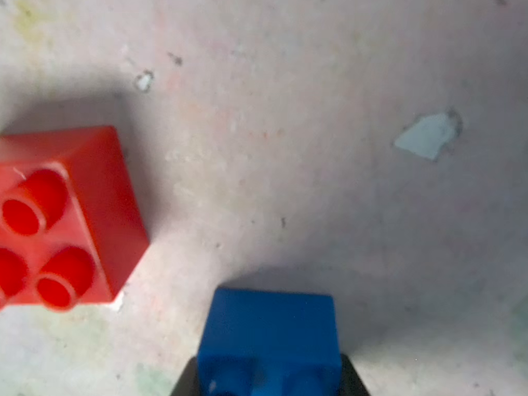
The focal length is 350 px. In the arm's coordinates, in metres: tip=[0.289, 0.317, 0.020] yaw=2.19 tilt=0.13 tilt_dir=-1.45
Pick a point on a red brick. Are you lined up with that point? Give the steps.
Red brick: at (36, 218)
Spot straight below the gripper: (261, 367)
Gap right in the image ≈ -0.044 m
Gap up in the image ≈ 0.049 m
Image right, in the arm's axes = (cos(yaw), sin(yaw)) = (cos(2.19), sin(2.19)) = (-0.580, 0.814)
Image up, in the arm's axes = (-sin(yaw), cos(yaw)) = (-0.814, -0.580)
Move = gap right · image right + gap up · image up = -0.044 · (-0.580, 0.814) + 0.049 · (-0.814, -0.580) = (-0.014, -0.064) m
Goal = tip + move = (0.289, 0.317) + (-0.014, -0.064) = (0.275, 0.253) m
Distance to move = √((-0.014)² + (-0.064)²) = 0.066 m
Lined up (within 0.02 m)? 0.066 ≥ 0.02, so no
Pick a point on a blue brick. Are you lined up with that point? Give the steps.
Blue brick: at (269, 338)
Spot straight below the gripper: (261, 367)
Gap right in the image ≈ 0.003 m
Gap up in the image ≈ 0.019 m
Image right, in the arm's axes = (cos(yaw), sin(yaw)) = (cos(2.19), sin(2.19)) = (-0.580, 0.814)
Image up, in the arm's axes = (-sin(yaw), cos(yaw)) = (-0.814, -0.580)
Move = gap right · image right + gap up · image up = 0.003 · (-0.580, 0.814) + 0.019 · (-0.814, -0.580) = (-0.017, -0.009) m
Goal = tip + move = (0.289, 0.317) + (-0.017, -0.009) = (0.272, 0.308) m
Distance to move = √((-0.017)² + (-0.009)²) = 0.019 m
Lined up (within 0.02 m)? 0.019 < 0.02, so yes
